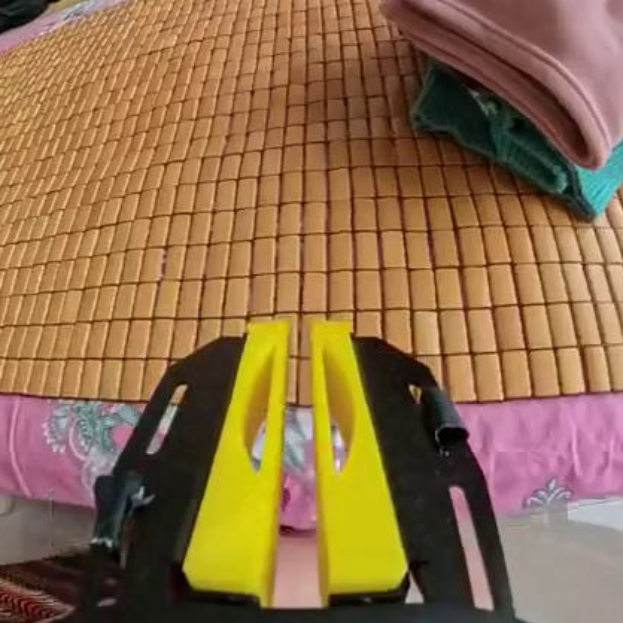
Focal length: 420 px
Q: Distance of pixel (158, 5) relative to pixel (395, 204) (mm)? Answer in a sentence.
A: The 3D distance between pixel (395, 204) and pixel (158, 5) comes to 696 millimetres.
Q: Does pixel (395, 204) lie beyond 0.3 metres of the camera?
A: yep
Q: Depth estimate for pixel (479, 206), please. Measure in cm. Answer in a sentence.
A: The distance from the camera to pixel (479, 206) is 38 centimetres.
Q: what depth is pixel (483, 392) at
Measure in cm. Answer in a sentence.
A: The distance between the lens and pixel (483, 392) is 31 centimetres.
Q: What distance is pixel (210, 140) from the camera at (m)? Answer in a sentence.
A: The camera sees pixel (210, 140) at a depth of 0.48 metres.
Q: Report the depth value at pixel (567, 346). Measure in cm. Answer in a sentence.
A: Pixel (567, 346) has a depth from the camera of 31 centimetres.
